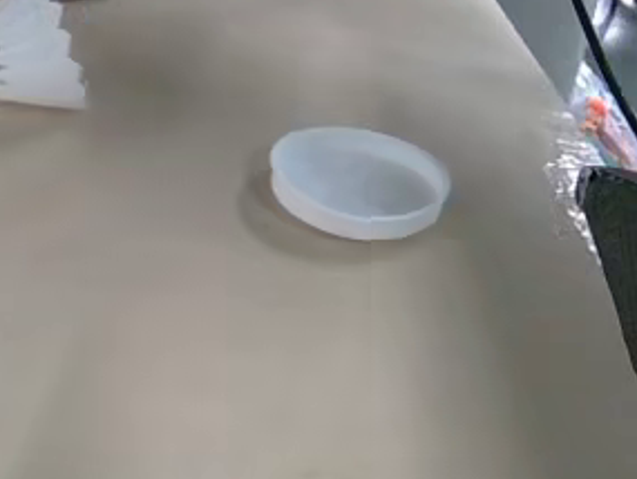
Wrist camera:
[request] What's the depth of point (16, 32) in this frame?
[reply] 33 cm
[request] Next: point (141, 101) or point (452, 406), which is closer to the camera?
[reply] point (452, 406)
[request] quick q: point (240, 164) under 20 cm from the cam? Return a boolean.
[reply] false
